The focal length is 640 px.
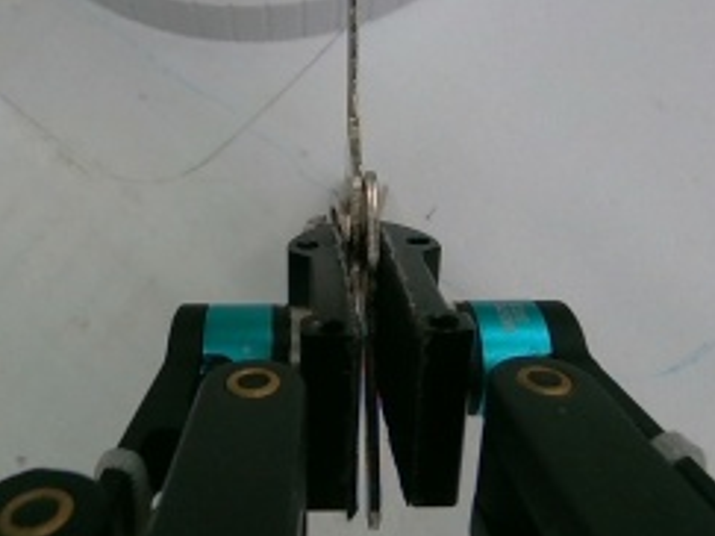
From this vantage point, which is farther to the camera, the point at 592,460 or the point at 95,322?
the point at 95,322

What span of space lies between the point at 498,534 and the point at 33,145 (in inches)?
6.20

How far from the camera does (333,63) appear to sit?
186 mm

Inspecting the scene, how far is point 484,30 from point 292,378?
15.4 cm

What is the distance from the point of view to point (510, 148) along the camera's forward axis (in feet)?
0.600

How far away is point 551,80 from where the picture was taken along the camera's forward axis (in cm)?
19.0

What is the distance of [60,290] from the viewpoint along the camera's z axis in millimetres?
160

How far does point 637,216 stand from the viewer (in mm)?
180

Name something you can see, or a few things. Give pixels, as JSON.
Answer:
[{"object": "thin metal key", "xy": [354, 80]}]

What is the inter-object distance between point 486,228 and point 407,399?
97 millimetres

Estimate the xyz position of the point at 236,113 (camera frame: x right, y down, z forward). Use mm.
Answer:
(-35, -44, 179)

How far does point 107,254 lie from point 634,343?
13.8cm

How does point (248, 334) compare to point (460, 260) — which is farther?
point (460, 260)

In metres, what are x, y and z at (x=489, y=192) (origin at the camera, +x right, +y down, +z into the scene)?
(0.035, -0.021, 0.178)

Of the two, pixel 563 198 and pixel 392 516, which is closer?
pixel 392 516

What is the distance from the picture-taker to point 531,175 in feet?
0.594

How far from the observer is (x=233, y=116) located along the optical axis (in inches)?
7.01

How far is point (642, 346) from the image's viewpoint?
17.0 centimetres
